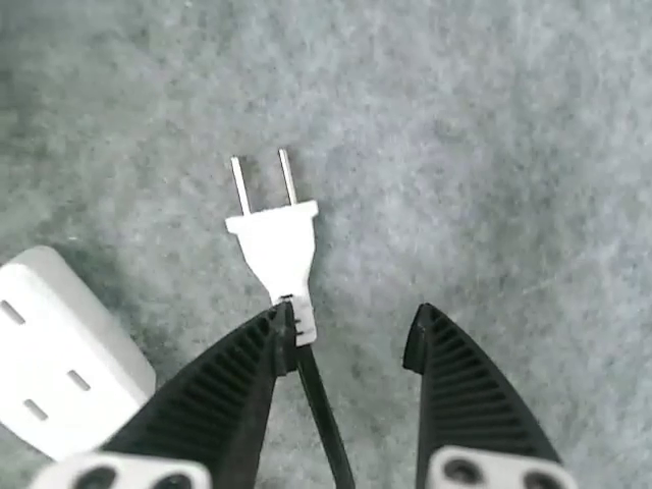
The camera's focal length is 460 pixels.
I'd like to know the distance between pixel (148, 379) and the white outlet block at (57, 357). Roughly is fine. My estimate is 26 mm.
Need depth of the white two-prong plug at (272, 239) from the camera. Roughly is fine. It's 135 mm away.
Which is further into the scene, the white outlet block at (57, 357) or pixel (523, 123)? Pixel (523, 123), it's more distant.
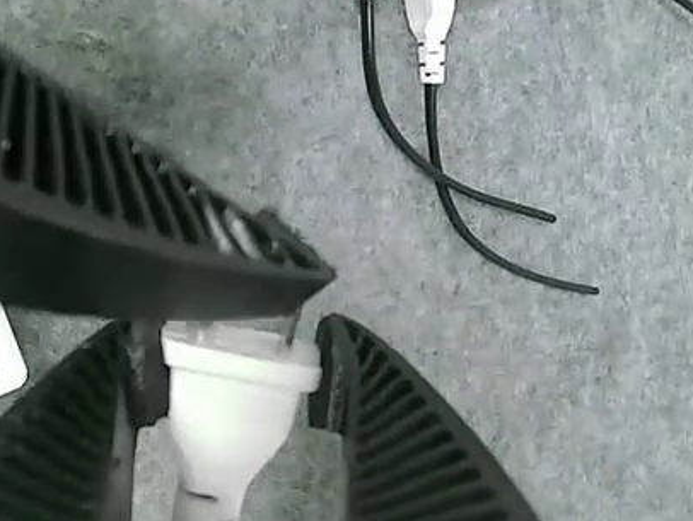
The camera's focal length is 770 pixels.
I'd like to know the distance between pixel (535, 356) and the white two-prong plug at (236, 403). Roughly is fine. My estimate is 237 mm.
Need depth of pixel (504, 342) from the camera. Roughly is fine. It's 329 mm away.
Which is further into the scene, pixel (518, 318) or pixel (178, 392)? Pixel (518, 318), it's more distant.
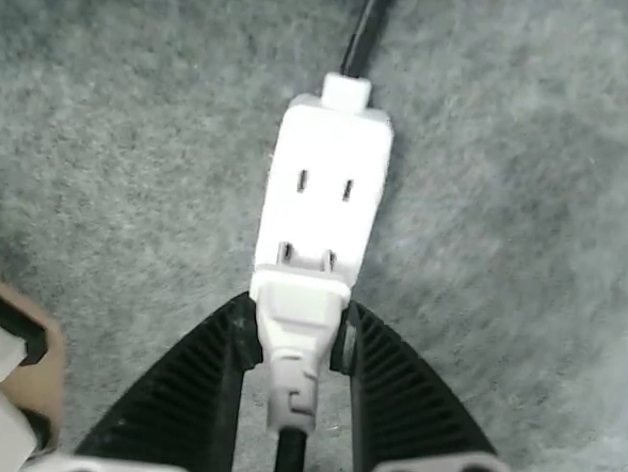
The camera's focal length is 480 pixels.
I'd like to know the distance between the plug at (295, 350) and the outlet at (326, 191). Roughly is fine. My estimate is 43 mm.
Need depth of the outlet at (326, 191) from the camera. Roughly is fine. It's 132 mm away.
Which is further into the scene, pixel (559, 409) or the plug at (295, 350)? Pixel (559, 409), it's more distant.
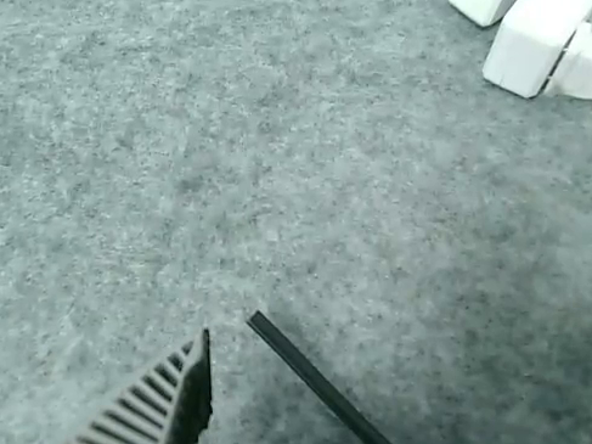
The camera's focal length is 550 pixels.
I'd like to know the distance between pixel (225, 178) and pixel (388, 89). Roughly is fine. My estimate is 56 mm.
Need depth of pixel (225, 178) from the camera. Roughly is fine. It's 158 mm away.
